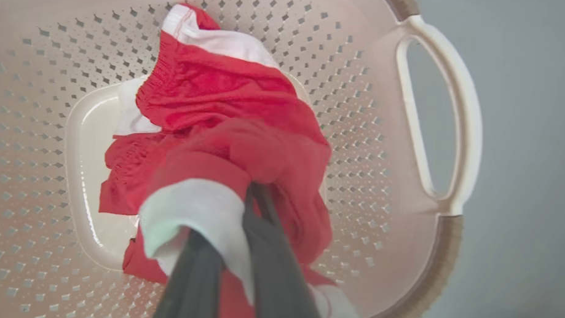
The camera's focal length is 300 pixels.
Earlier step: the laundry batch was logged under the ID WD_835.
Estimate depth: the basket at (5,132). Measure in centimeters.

It's 18.8 centimeters away.

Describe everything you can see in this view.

I'm looking down into a pale plastic basket with a perforated pattern and a loop handle on the right. Inside it are red and white fabric items, bunched up together. Dark gripper fingers reach in from the bottom edge and appear to be holding some of the fabric, with a plain grey surface outside the basket.

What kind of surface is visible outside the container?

A plain grey surface is visible.

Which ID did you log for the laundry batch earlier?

WD_835

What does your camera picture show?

It shows dark gripper fingers at some red and white fabric in a pale, perforated plastic basket.

